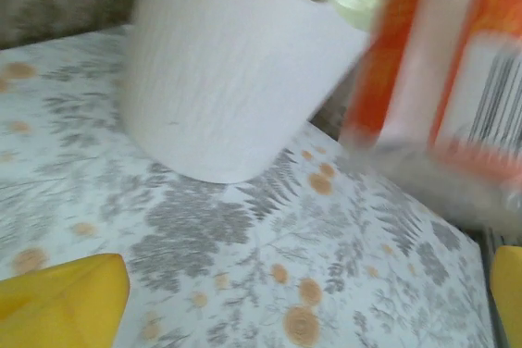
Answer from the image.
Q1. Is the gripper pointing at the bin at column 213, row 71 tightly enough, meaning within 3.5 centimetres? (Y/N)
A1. N

